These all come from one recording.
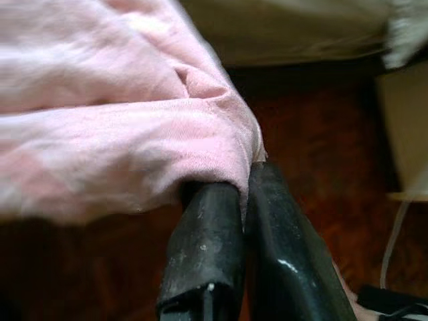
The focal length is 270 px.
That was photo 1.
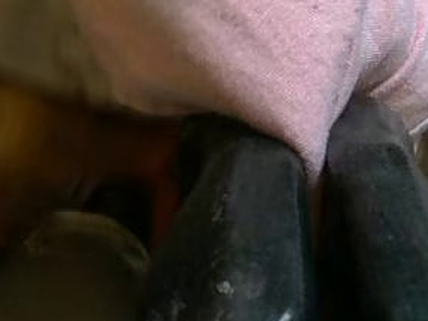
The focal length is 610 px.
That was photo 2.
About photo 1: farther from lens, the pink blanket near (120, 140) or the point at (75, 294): The point at (75, 294)
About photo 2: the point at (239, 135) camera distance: 6.8 centimetres
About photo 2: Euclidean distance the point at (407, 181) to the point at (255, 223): 1.8 centimetres
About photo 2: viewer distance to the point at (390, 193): 6.4 centimetres
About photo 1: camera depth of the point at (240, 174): 7.0 centimetres
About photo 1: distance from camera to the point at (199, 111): 8.3 centimetres
